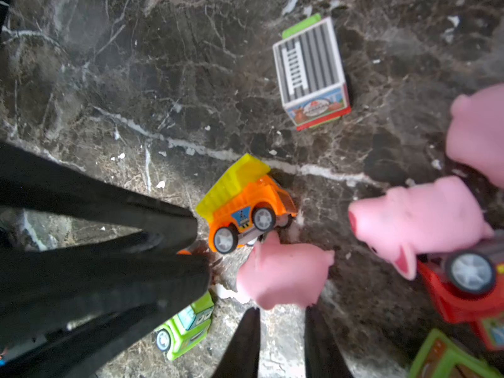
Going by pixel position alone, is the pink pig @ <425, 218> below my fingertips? No.
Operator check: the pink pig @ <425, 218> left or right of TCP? Right.
